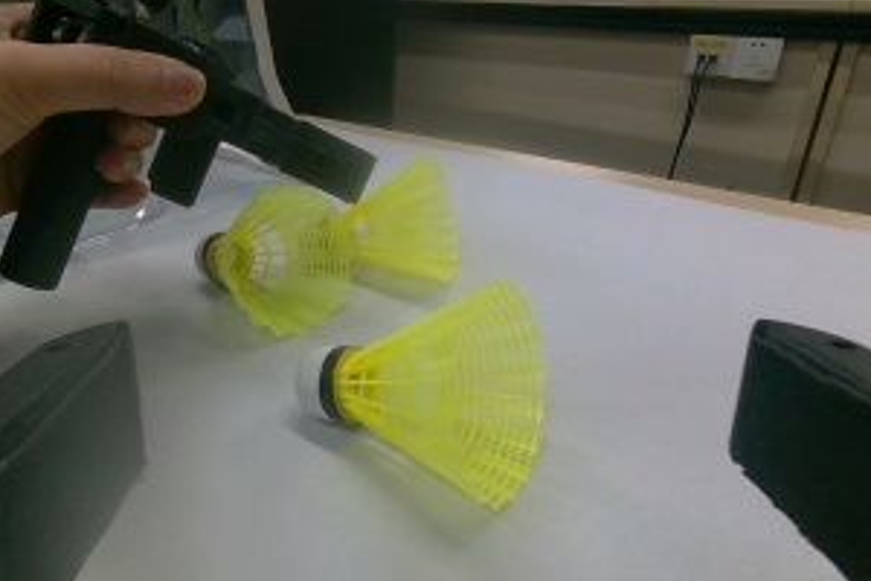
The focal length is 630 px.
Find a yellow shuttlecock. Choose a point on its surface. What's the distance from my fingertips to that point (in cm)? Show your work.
Where the fingertips would meet: pixel (429, 349), depth ≈ 11.2 cm
Yellow shuttlecock: pixel (381, 379), depth ≈ 19.8 cm
Ahead = object depth − fingertip depth = 19.8 − 11.2 = 8.6 cm
Right of the fingertips ≈ -0.8 cm
Down from the fingertips ≈ 1.6 cm
Total distance = √(ahead² + right² + down²) = √(8.6² + (-0.8)² + 1.6²) = 8.8 cm
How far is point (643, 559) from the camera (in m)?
0.170
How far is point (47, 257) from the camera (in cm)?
24.7
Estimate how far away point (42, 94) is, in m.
0.198
